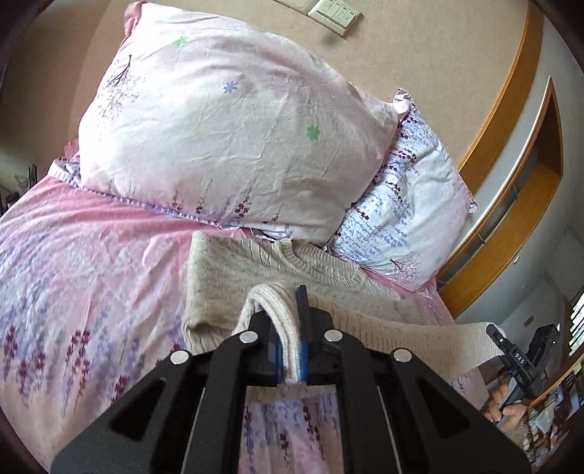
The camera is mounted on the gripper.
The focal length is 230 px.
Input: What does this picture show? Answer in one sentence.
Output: A cream garment lies on a floral bedspread in front of pillows, with a black gripper in the foreground and another holding the end of a sleeve at the right.
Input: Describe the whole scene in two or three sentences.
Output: A cream garment is laid out on a bed with a pink and white floral cover, and floral pillows rest behind it. Two black gripper fingers reach in from the bottom, while a second black gripper at the right holds the end of a sleeve, with a hand near it. Behind the bed is a beige wall with a switch panel, and there is wooden framing on the right.
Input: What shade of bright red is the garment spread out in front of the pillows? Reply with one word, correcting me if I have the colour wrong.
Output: Cream
Input: How far back from the lens is the spot at (212, 307)? (in cm) A rough figure will do. Tell me briefly.
Output: The depth of the spot at (212, 307) is 23 centimeters.
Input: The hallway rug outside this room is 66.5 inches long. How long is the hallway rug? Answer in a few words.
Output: 66.5 inches
